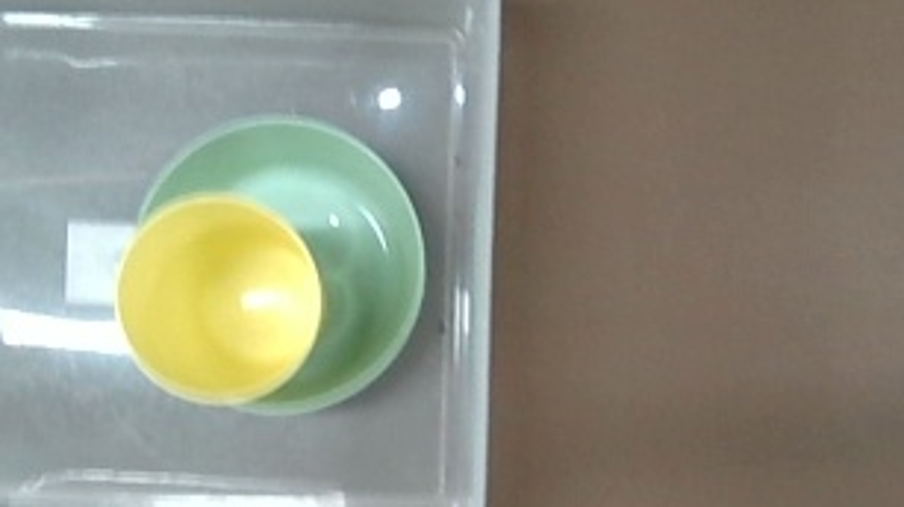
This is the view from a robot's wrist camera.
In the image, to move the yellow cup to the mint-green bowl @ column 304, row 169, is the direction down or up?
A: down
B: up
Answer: B
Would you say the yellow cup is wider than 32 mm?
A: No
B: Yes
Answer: B
